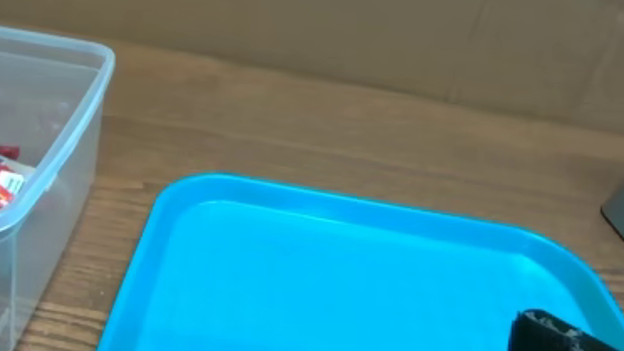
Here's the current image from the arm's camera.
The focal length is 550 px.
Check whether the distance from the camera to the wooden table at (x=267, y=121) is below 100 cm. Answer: yes
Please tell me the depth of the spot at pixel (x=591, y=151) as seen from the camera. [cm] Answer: 61.2 cm from the camera.
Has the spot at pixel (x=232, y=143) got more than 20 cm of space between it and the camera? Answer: yes
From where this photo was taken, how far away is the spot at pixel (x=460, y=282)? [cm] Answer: It's roughly 38.0 cm from the lens.
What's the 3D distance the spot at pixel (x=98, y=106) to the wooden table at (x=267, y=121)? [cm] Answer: About 24.1 cm, straight-line.
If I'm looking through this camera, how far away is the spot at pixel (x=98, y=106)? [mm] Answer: Estimated at 281 mm.
